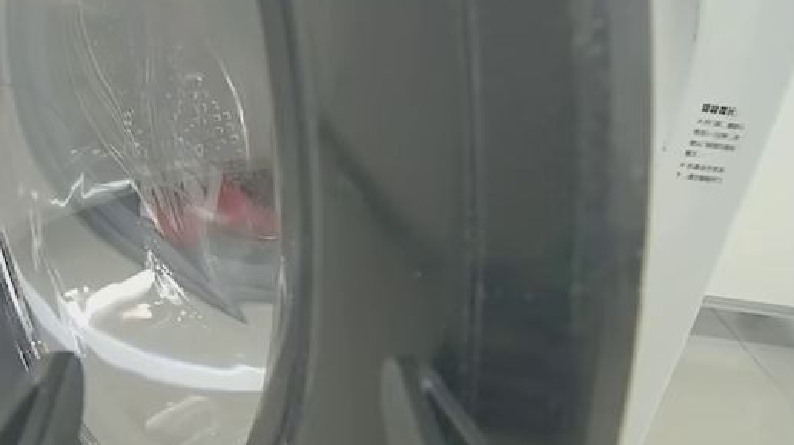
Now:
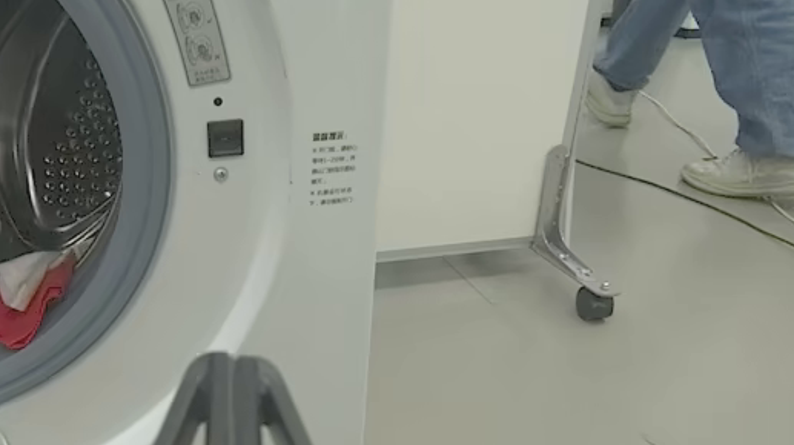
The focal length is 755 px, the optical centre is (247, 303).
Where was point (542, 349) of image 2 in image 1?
out of view
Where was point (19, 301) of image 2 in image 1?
hidden
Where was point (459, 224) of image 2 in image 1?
[750, 279]
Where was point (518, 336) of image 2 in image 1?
[791, 412]
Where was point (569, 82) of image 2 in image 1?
out of view
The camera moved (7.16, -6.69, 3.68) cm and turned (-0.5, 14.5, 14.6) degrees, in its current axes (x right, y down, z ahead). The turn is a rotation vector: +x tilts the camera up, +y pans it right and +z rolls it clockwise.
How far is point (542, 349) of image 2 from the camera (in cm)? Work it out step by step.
Match in image 1: out of view, so can't triangulate
Depth by eye ≈ 108.4 cm
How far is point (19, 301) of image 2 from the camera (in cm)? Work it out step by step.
Match in image 1: hidden, so can't triangulate
Depth by eye ≈ 50.6 cm
